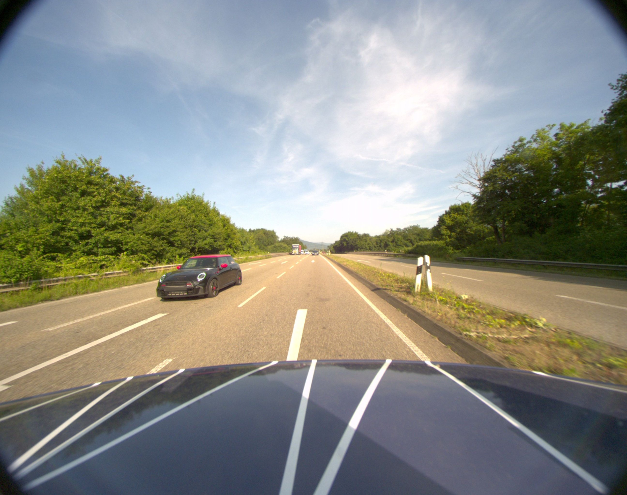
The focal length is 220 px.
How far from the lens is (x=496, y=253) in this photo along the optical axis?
22.2 metres

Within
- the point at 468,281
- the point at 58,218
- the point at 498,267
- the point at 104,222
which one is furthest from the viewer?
the point at 498,267

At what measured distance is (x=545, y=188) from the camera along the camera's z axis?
1911 centimetres

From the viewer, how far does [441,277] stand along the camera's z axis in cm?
1140

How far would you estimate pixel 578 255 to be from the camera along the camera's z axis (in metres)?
14.8

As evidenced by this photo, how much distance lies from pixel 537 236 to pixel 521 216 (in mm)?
2618

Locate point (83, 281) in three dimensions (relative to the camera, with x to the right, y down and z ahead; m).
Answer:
(-10.19, 1.38, 9.72)

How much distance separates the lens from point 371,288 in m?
8.14

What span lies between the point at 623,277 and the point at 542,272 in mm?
3592

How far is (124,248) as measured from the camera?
569 inches

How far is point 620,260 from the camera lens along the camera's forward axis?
43.8ft

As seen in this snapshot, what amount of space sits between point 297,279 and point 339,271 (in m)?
4.20

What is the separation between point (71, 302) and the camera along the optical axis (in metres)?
8.22

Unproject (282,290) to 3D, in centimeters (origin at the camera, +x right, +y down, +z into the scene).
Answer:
(-132, 166, 896)

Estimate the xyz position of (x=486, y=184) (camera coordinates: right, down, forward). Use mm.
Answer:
(20885, -7947, 26755)

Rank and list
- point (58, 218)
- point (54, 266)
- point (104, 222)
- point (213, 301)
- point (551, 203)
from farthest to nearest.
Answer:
1. point (551, 203)
2. point (104, 222)
3. point (58, 218)
4. point (54, 266)
5. point (213, 301)

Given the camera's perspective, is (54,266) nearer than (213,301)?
No

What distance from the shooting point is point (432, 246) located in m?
35.8

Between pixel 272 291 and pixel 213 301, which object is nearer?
pixel 213 301

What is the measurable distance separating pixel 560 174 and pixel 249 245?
129 ft

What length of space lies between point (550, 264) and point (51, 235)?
96.5 ft

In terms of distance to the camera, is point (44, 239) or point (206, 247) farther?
point (206, 247)

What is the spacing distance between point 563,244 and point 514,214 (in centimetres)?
439
